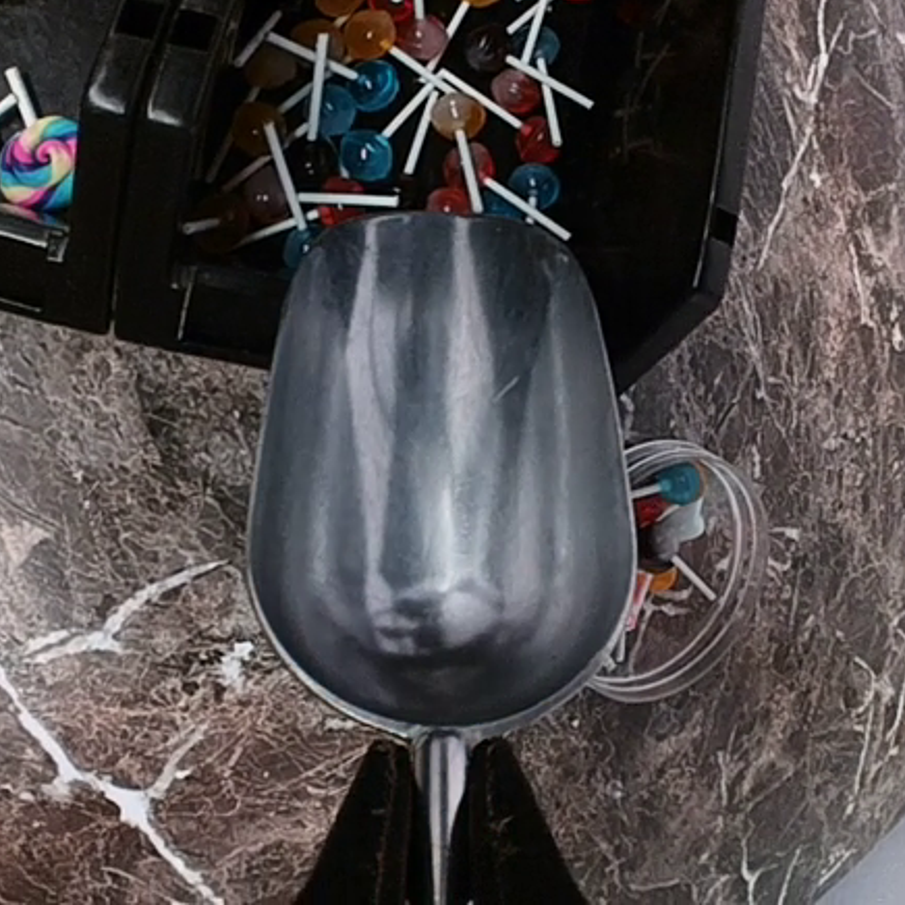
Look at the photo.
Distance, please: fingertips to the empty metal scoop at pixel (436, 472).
4.3 centimeters
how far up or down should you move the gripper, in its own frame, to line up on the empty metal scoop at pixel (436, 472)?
3.6 centimeters up
